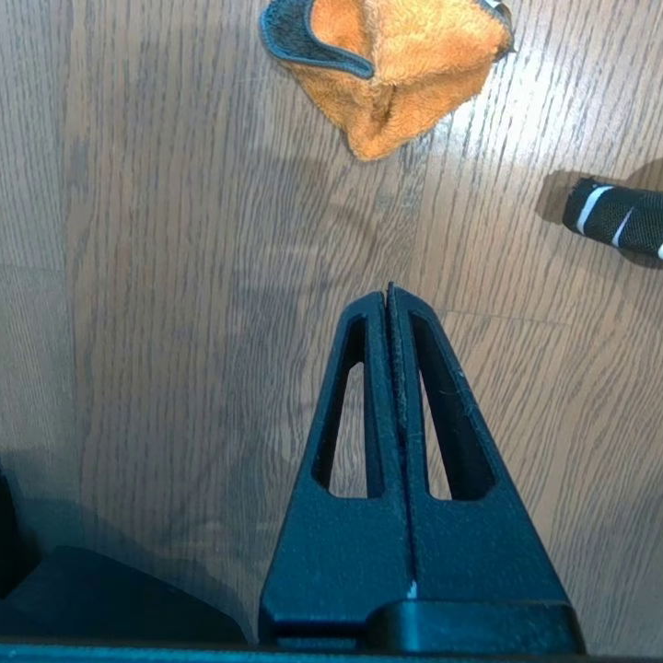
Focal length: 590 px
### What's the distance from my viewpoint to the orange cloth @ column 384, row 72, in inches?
13

